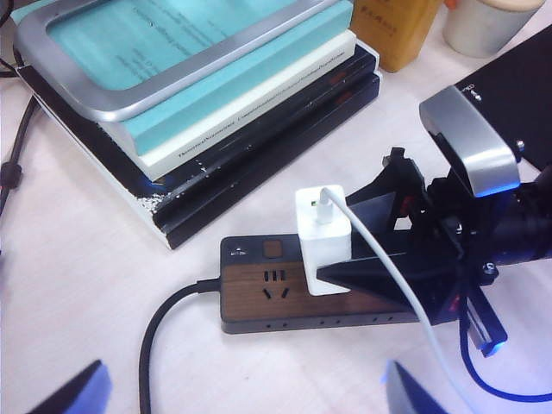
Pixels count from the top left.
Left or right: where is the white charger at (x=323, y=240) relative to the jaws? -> right
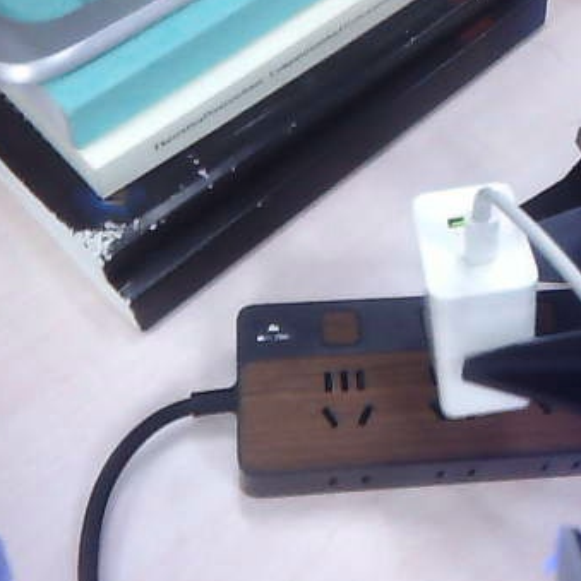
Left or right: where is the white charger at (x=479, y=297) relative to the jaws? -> right
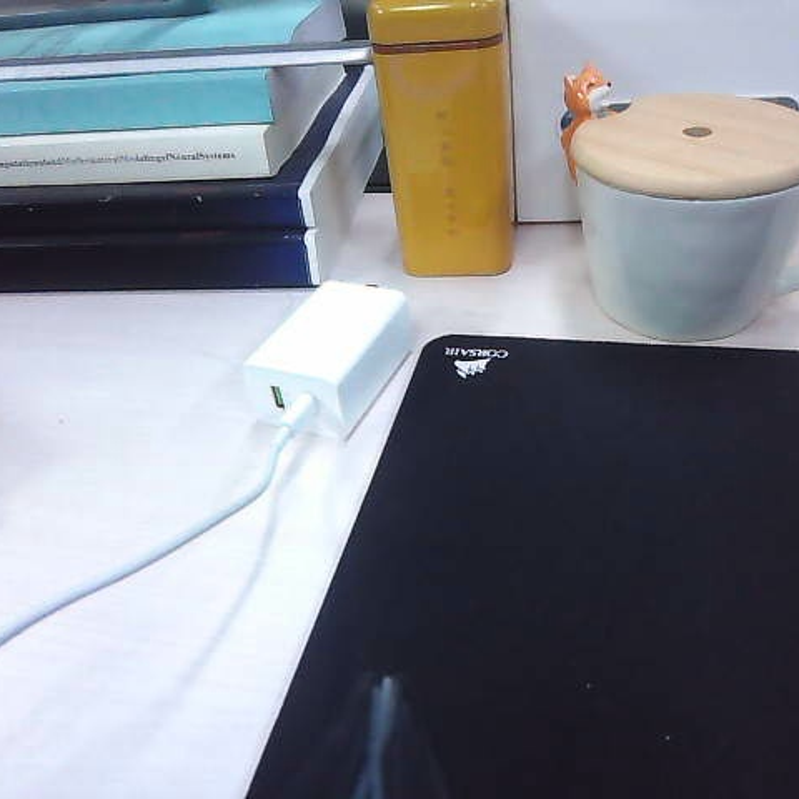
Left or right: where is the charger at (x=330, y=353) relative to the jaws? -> left
